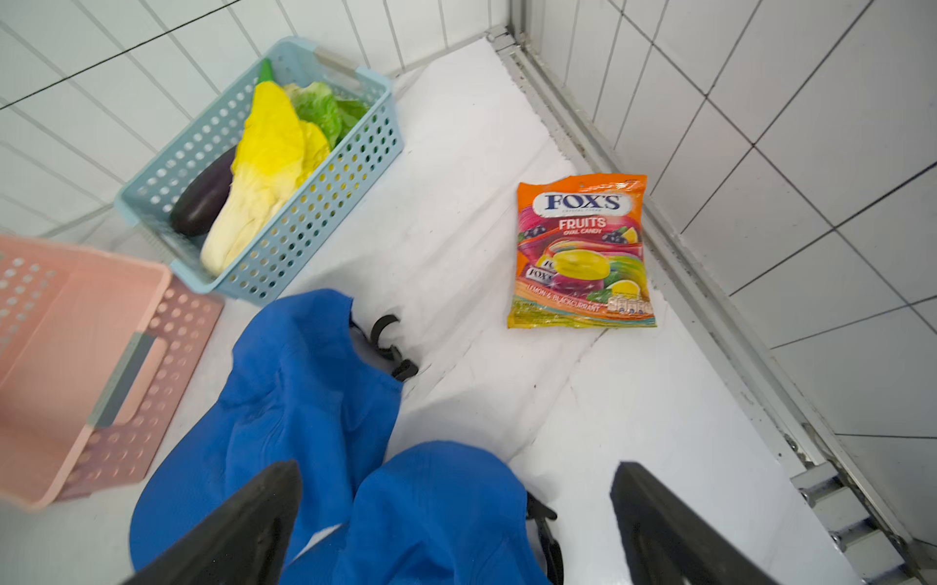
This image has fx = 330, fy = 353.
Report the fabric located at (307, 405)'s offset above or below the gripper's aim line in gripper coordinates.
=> down: 0.085 metres
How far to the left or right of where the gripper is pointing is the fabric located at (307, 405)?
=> left: 0.108 metres
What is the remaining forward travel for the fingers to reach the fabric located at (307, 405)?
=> 0.114 metres
